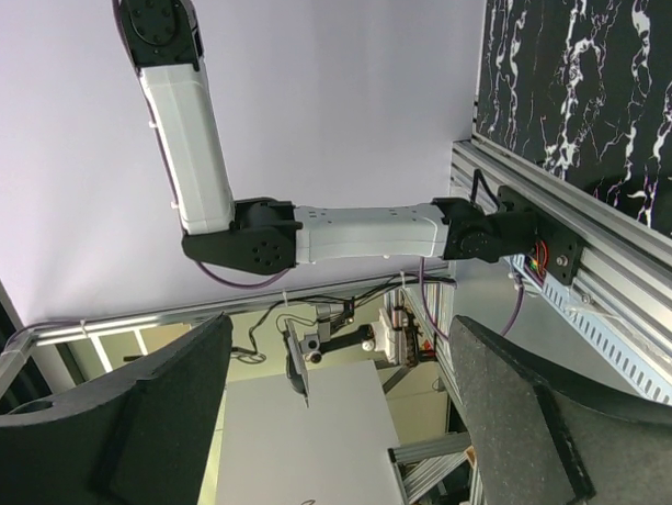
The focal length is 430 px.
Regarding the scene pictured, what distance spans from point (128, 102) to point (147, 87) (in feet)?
1.261

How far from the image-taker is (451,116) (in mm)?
819

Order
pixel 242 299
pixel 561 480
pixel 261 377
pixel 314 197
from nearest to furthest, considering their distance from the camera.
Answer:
pixel 561 480 → pixel 314 197 → pixel 242 299 → pixel 261 377

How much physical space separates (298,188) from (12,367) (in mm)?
643

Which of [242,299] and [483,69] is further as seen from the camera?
[242,299]

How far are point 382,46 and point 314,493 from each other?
2182 millimetres

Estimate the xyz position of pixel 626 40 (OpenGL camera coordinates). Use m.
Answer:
(0.280, 0.204, -0.406)

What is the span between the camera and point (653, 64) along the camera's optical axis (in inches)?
15.00

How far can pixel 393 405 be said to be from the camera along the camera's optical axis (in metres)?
3.079

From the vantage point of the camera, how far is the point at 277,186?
834 mm

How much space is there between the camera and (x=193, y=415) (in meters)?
0.104

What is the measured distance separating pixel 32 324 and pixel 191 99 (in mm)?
760

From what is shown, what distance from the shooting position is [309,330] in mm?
1140

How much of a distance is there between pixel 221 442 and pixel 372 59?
92.98 inches

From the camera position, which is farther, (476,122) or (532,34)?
(476,122)

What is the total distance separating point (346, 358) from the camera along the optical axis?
3.041m

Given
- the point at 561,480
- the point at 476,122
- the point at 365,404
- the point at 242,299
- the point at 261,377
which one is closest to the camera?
the point at 561,480

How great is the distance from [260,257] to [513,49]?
459 mm

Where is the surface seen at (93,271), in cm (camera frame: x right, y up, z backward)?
(-48.3, -3.8, -85.9)

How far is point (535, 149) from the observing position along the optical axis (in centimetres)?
57.8

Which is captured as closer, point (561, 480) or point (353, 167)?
point (561, 480)

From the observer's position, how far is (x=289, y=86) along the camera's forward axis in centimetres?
74.7

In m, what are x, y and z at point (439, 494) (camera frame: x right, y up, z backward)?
(0.735, -1.723, -2.989)
